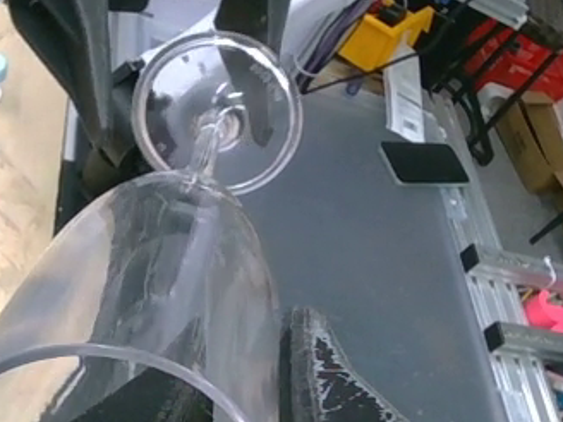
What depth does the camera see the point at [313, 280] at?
~792 mm
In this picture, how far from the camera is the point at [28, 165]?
~709 mm
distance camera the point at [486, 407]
~810 mm
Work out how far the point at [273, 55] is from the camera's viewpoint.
~291 mm
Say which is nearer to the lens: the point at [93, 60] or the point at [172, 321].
the point at [172, 321]
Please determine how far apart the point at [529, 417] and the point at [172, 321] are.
~801 mm
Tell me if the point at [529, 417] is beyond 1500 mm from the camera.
no
